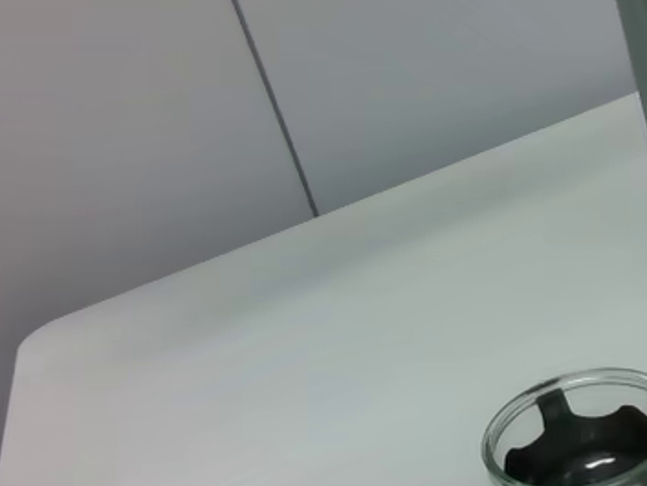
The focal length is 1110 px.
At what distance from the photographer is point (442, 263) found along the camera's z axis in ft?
2.151

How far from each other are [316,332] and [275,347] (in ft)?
0.080

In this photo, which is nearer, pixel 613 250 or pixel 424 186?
pixel 613 250

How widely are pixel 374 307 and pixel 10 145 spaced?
0.297 meters

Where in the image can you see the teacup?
(591, 477)

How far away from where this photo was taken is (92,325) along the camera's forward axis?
2.495 ft

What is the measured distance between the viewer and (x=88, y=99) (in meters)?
0.777

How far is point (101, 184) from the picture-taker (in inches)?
31.54

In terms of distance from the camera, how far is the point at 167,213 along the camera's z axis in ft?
2.680

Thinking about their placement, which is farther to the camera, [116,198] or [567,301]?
[116,198]

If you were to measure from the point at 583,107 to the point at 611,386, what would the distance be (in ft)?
1.489

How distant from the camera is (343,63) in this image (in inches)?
31.23

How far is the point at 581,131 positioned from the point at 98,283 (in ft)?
1.196

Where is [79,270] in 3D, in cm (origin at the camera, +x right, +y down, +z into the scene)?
(-17.4, 2.1, 82.5)

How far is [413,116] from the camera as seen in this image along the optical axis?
2.678 ft

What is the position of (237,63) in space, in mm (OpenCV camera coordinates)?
(-58, -123, 782)

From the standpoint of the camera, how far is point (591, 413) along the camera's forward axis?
0.418 metres

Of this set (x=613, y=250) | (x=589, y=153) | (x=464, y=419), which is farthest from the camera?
(x=589, y=153)
